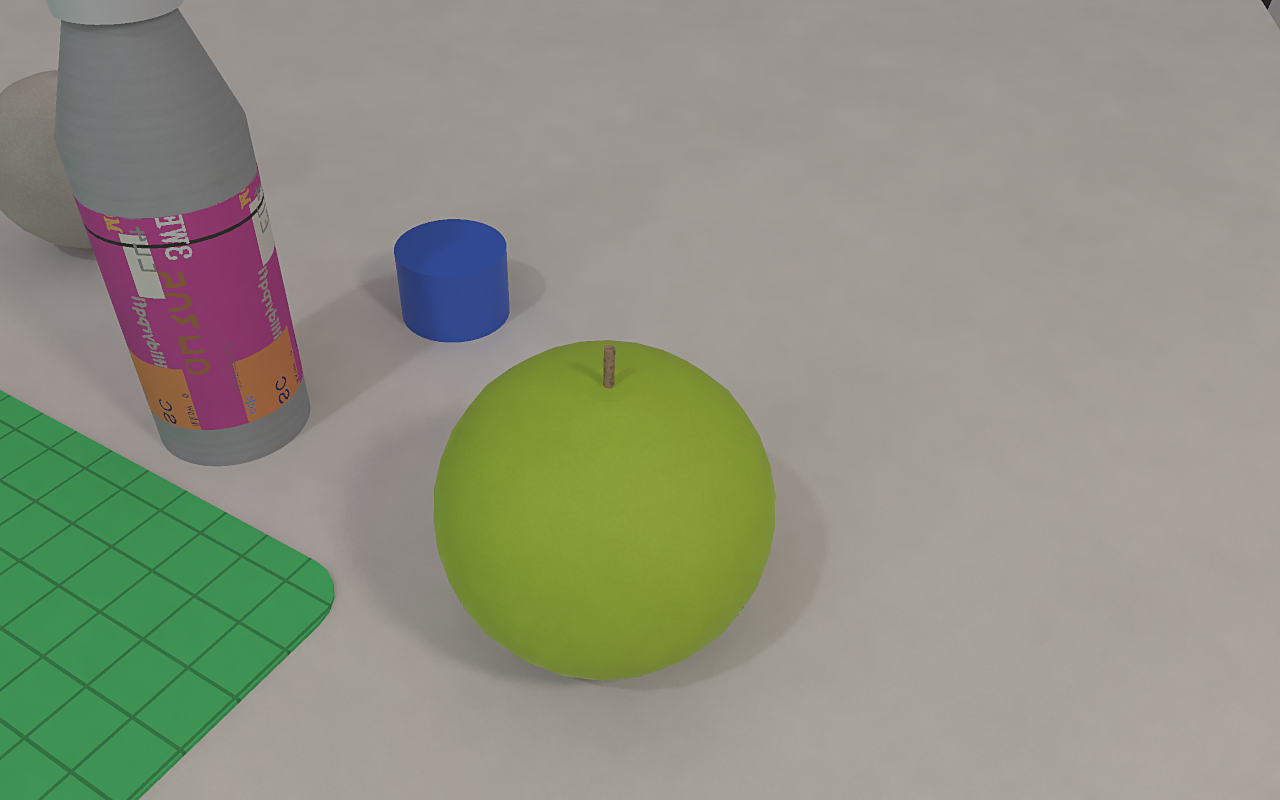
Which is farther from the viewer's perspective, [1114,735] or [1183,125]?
[1183,125]

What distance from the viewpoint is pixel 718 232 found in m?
0.43

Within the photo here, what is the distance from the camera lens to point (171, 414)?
0.970 ft

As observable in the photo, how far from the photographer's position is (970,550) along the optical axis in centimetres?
29.3

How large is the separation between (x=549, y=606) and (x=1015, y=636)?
0.14 metres

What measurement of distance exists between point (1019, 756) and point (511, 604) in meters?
0.13

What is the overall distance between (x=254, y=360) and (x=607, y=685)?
139 millimetres

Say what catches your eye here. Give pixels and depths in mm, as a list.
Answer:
- cylinder [453, 280]: 344 mm

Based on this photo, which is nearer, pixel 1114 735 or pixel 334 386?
pixel 1114 735

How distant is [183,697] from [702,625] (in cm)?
12.9

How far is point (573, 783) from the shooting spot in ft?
0.76

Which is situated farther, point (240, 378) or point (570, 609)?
point (240, 378)

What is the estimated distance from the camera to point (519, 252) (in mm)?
410

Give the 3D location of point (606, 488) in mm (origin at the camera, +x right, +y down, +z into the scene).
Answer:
(-7, 18, 207)

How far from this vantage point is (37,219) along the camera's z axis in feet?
1.20

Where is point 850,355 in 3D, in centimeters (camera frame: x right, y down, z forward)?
(7.7, -1.6, 36.5)

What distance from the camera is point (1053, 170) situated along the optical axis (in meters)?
0.49

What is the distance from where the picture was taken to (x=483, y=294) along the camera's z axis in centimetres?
35.3
